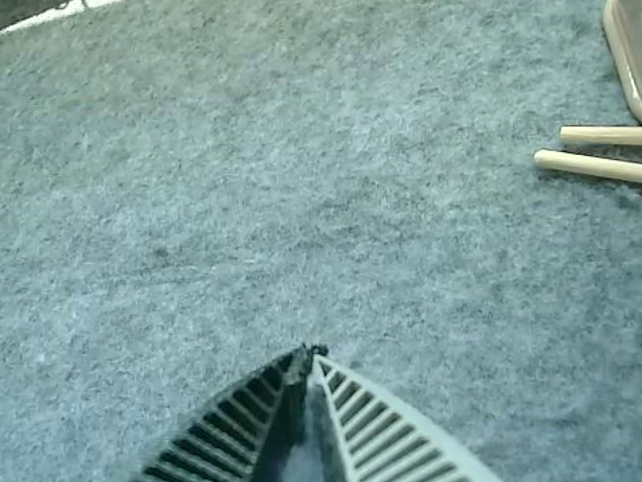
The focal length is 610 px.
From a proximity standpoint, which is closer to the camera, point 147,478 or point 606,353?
point 147,478

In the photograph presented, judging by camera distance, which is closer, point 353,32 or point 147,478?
point 147,478

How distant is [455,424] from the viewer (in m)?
0.17

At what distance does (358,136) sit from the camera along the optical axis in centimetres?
23.4

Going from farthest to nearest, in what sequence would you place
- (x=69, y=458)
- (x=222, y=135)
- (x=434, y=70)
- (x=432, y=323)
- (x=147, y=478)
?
1. (x=222, y=135)
2. (x=434, y=70)
3. (x=69, y=458)
4. (x=432, y=323)
5. (x=147, y=478)

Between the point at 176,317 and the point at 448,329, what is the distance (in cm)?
10.0

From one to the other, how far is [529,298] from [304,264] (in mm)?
76

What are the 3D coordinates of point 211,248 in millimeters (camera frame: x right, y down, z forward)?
(-42, 3, 232)

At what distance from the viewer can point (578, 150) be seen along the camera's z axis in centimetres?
19.7

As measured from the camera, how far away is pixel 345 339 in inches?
7.58

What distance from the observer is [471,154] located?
0.21m

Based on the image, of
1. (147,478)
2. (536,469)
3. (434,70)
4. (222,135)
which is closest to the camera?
(147,478)

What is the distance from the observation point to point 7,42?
0.38 meters

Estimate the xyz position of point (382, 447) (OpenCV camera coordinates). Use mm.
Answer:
(9, 31, 90)

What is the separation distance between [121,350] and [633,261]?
0.17 meters

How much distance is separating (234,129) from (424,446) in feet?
0.64

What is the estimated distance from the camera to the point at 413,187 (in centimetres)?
21.2

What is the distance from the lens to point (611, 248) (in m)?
0.18

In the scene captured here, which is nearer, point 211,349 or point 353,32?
point 211,349

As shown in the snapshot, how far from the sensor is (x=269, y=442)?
99 millimetres

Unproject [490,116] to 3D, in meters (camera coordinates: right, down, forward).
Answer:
(0.060, -0.044, 0.216)

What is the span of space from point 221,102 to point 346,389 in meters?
0.19

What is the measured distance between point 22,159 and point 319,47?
0.16 meters
